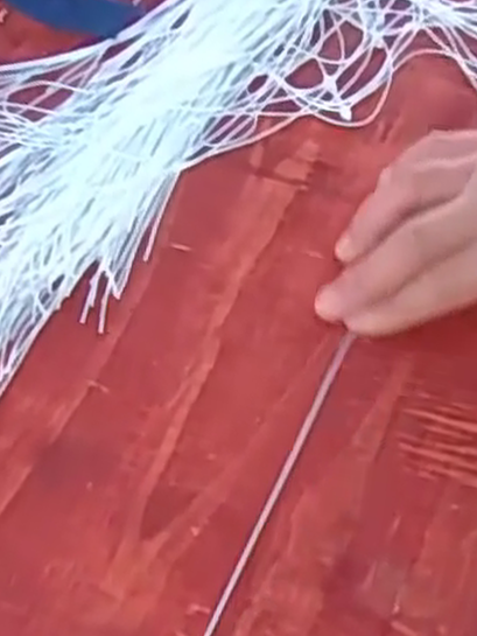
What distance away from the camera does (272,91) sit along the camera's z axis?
0.459 metres

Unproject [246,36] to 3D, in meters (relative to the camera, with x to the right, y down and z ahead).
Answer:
(0.004, -0.143, 0.469)

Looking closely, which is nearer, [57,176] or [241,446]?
[241,446]

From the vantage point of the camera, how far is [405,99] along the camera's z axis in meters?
0.456

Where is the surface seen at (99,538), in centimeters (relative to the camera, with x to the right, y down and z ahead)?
(-5.3, 8.4, 36.1)

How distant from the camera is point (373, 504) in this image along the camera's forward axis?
0.357 meters

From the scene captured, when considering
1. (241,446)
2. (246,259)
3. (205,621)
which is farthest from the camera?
(246,259)

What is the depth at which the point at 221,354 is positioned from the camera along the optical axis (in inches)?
15.70

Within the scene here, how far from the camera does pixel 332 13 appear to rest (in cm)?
48.0

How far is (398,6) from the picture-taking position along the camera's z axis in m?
0.481

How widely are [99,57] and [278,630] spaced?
12.09 inches

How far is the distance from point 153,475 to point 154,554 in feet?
0.100

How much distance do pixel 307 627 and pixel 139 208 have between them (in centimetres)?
19.8

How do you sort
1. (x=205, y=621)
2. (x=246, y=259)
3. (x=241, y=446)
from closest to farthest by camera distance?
(x=205, y=621), (x=241, y=446), (x=246, y=259)

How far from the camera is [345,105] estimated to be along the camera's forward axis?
454mm

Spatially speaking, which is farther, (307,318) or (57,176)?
(57,176)

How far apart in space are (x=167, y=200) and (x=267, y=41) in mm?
104

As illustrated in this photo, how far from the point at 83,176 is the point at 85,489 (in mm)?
149

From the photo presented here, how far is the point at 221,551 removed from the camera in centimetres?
35.4

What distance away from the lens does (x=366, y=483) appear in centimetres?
36.1

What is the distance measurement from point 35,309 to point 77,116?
0.367 ft

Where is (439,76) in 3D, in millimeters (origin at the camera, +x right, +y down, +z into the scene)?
(102, -123, 465)
